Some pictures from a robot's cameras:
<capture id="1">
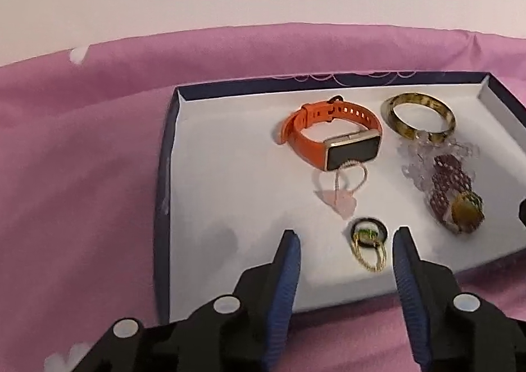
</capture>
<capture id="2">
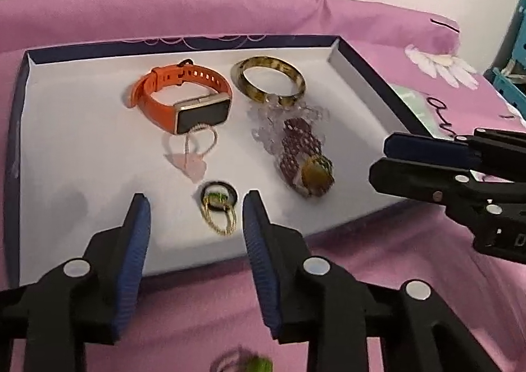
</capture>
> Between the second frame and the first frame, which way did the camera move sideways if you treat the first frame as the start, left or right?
right
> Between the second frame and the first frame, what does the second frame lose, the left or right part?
left
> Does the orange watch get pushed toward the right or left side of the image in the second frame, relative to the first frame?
left
